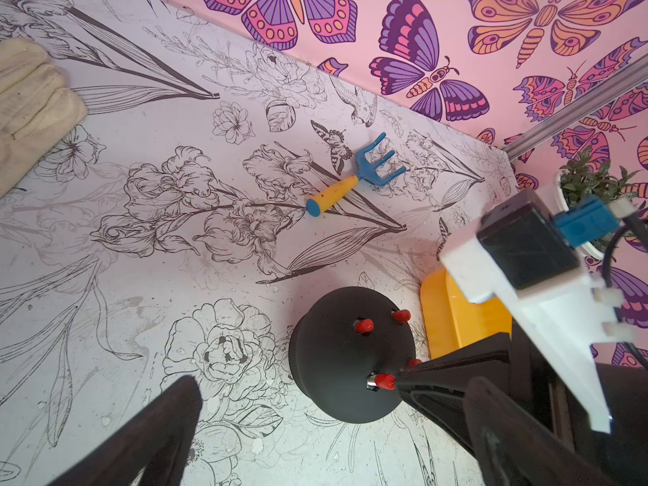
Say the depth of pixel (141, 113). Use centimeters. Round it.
32cm
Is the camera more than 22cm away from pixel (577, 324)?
no
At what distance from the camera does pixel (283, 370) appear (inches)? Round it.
12in
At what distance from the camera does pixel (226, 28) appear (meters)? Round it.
0.43m
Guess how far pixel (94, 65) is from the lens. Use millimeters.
314mm
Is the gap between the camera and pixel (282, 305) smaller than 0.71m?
yes
